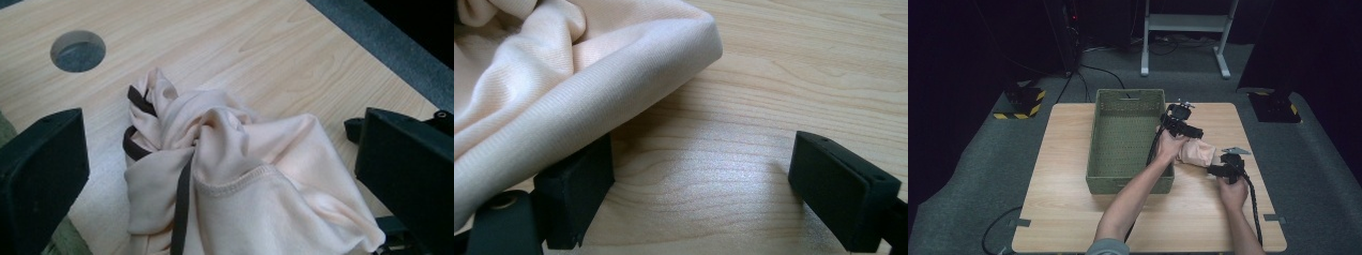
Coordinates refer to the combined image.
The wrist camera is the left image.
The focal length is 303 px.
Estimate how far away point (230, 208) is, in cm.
14.8
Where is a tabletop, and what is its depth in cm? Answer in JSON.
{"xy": [78, 50], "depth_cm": 29.7}
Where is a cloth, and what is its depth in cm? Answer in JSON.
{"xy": [225, 181], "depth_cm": 14.5}
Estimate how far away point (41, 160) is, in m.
0.069
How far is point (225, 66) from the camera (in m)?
0.298
